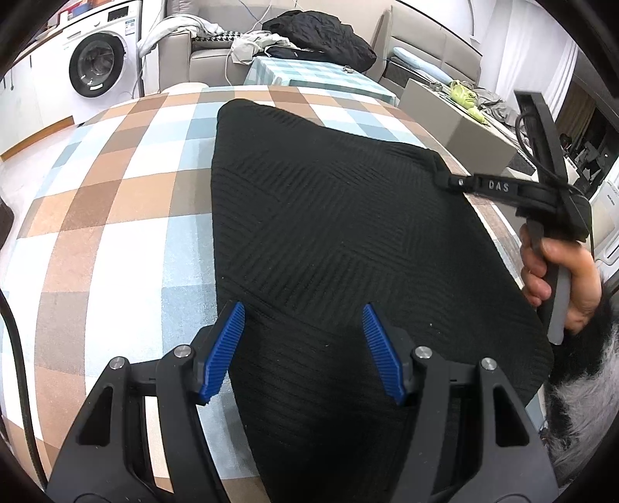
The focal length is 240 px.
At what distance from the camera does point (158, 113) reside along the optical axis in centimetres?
31.4

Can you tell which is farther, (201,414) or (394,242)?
(394,242)

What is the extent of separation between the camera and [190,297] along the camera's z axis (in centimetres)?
15.2

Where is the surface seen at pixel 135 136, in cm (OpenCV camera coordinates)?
(-25.1, -16.4, 26.3)

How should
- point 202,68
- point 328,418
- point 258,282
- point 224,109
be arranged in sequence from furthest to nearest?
point 202,68, point 224,109, point 258,282, point 328,418

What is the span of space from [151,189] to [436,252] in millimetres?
283

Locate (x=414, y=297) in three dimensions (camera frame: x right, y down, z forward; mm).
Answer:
(81, 38, 160)

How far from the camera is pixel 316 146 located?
25.0cm

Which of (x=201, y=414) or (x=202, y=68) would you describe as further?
(x=202, y=68)

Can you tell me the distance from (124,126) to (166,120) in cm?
8.4

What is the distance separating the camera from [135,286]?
0.478ft

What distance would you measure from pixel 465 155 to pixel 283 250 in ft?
2.714

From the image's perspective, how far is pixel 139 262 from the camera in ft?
0.518

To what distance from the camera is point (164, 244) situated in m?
0.172

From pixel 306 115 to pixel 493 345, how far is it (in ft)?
1.369

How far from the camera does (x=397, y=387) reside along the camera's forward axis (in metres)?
0.064

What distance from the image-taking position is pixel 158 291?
14.9 cm

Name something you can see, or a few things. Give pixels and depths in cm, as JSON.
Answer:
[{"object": "checked tablecloth", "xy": [116, 185], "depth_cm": 19.9}, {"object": "table", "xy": [116, 232], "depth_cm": 16.7}, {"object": "black knit garment", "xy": [328, 232], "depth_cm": 17.9}]
